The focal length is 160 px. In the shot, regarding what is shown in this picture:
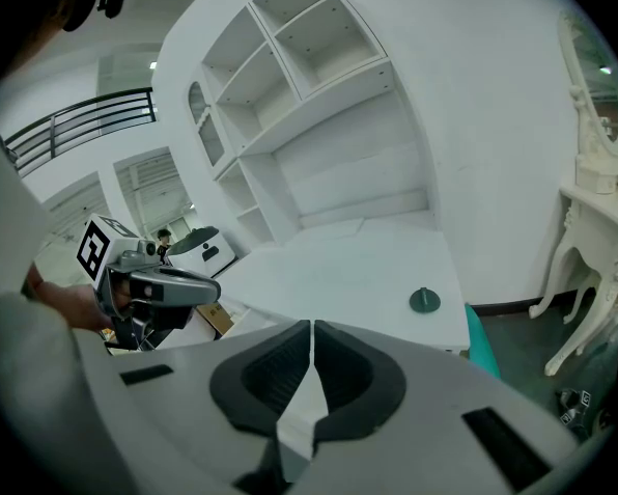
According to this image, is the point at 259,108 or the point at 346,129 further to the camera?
the point at 259,108

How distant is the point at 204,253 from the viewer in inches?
48.00

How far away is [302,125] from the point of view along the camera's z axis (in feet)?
1.860

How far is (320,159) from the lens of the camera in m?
0.702

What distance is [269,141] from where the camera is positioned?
2.026ft

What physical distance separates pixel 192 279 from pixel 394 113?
0.778m

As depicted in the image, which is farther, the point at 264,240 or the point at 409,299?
the point at 264,240

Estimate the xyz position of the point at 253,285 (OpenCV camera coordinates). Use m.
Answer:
(-0.208, 0.144, 0.563)

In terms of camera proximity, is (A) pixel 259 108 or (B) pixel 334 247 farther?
(A) pixel 259 108

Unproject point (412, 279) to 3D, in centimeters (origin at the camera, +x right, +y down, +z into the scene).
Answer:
(22.3, 7.1, 30.0)

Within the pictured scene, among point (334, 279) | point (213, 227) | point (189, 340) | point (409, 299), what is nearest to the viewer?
point (409, 299)

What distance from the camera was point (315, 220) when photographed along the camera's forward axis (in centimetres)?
88.9

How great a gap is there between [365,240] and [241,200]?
0.793m

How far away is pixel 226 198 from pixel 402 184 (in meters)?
0.942

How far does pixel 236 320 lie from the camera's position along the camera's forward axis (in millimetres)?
748

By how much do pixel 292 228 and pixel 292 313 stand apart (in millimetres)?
606

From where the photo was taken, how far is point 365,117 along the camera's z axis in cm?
50.8

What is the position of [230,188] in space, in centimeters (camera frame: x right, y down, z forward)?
(-48.2, -36.2, 87.3)

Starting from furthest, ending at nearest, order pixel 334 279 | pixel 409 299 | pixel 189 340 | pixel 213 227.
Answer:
pixel 213 227 → pixel 189 340 → pixel 334 279 → pixel 409 299

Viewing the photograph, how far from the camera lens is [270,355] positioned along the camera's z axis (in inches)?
2.49

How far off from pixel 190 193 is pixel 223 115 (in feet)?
5.010

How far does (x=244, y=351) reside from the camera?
2.43 inches

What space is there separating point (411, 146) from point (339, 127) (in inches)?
12.34
